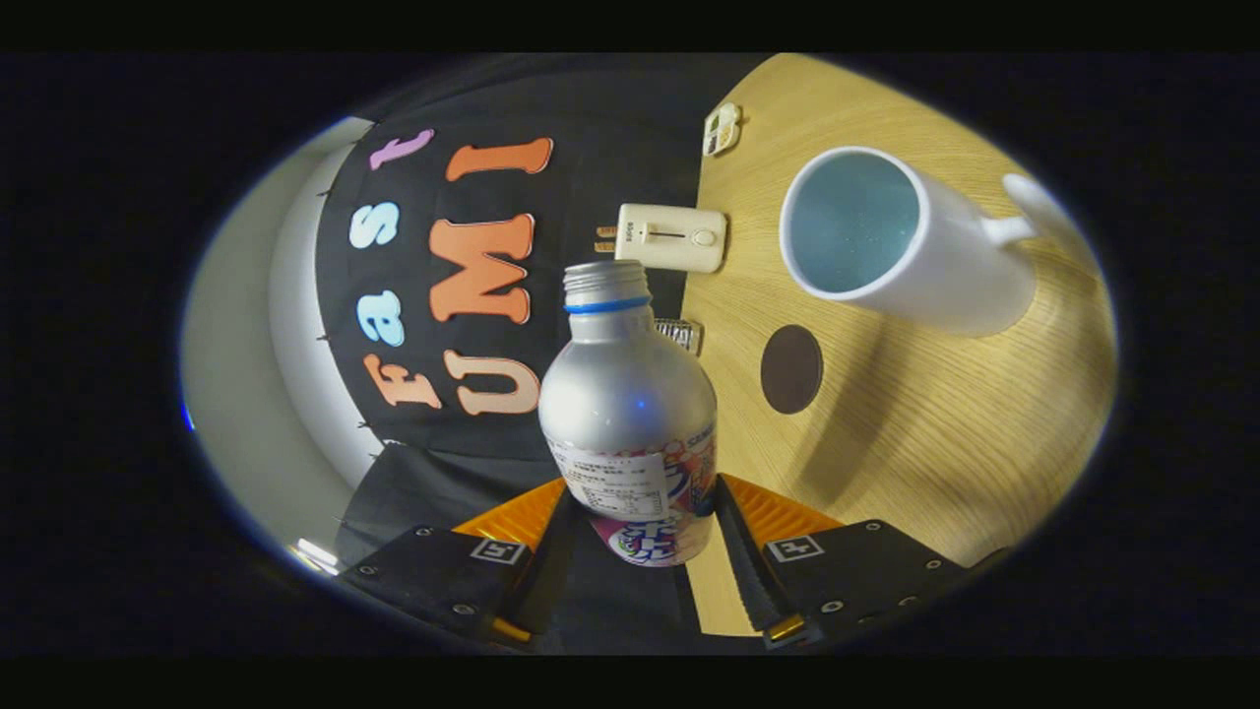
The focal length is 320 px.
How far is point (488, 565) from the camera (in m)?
0.064
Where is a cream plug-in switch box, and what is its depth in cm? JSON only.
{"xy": [675, 237], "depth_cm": 41.0}
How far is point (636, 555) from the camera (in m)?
0.123
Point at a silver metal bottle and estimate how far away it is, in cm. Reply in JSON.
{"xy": [625, 394], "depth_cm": 9.6}
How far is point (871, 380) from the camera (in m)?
0.151
